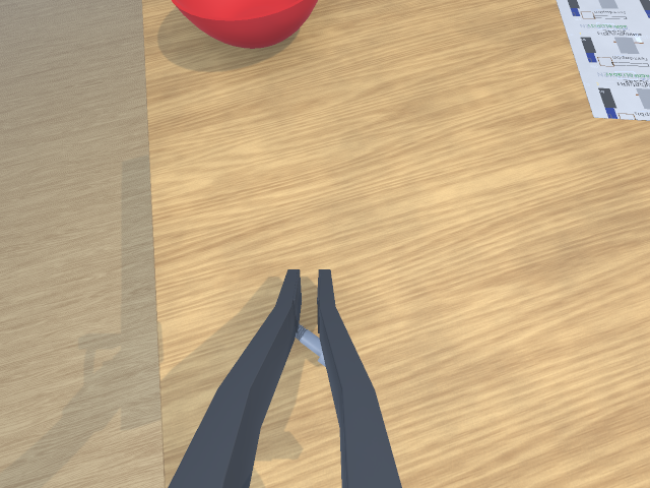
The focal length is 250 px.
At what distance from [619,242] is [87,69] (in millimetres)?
1922

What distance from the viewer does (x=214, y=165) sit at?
7.57 inches

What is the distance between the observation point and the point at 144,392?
0.70m

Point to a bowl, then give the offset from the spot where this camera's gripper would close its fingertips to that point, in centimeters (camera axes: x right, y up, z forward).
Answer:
[251, 26], offset (-4.9, 19.4, 4.9)

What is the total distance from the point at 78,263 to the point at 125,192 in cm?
29.4

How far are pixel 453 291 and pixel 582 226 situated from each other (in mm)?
99

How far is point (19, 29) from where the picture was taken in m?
1.37

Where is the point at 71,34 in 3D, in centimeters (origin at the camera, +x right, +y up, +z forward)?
(-136.1, 112.6, 133.3)

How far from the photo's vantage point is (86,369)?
73.2cm

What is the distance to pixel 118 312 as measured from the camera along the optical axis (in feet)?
2.58

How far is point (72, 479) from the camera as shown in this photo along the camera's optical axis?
25.16 inches

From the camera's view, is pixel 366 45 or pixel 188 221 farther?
pixel 366 45

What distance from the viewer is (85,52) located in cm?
127.1

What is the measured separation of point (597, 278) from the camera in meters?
0.15

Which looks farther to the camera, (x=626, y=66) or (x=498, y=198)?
(x=626, y=66)

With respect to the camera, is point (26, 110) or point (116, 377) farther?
point (26, 110)

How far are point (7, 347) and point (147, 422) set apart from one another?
1.737ft

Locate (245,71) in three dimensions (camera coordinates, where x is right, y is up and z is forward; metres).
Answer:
(-0.074, 0.159, 0.229)
